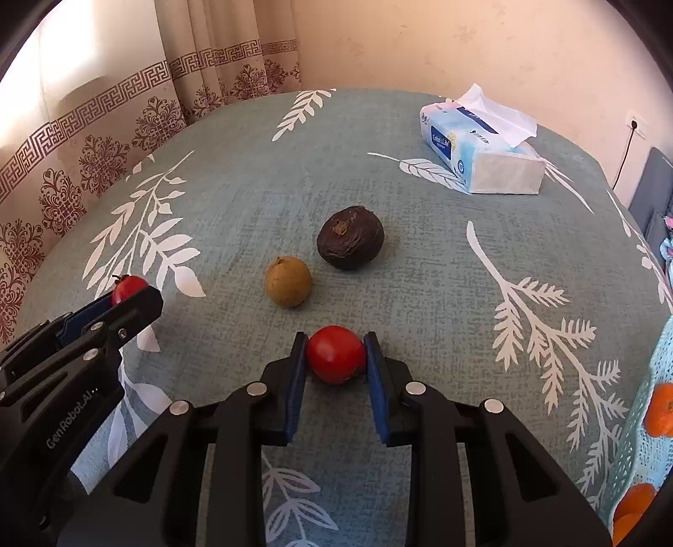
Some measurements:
<question>Is the dark fruit at pixel x=349, y=240 or the small brown fruit at pixel x=288, y=282 wider in reality?</question>
<answer>dark fruit</answer>
<question>where is the dark fruit at pixel x=349, y=240 relative to the small brown fruit at pixel x=288, y=282 in camera left/right, up/down, forward/back terms? I need it in cm. Count right and down and forward as positive.</question>
<answer>[3.2, -2.3, 1.2]</answer>
